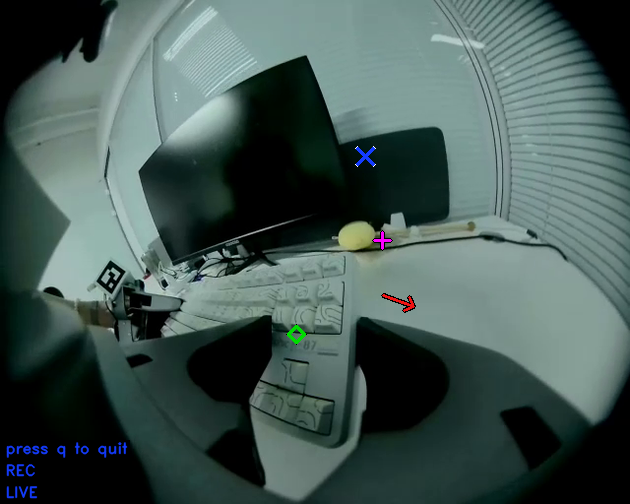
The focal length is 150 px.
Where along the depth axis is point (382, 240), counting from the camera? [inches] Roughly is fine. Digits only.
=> 14
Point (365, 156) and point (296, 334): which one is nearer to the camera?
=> point (296, 334)
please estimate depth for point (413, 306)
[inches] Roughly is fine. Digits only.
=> 7
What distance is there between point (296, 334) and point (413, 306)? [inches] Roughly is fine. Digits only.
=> 7
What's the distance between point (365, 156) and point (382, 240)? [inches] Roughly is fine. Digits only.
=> 8
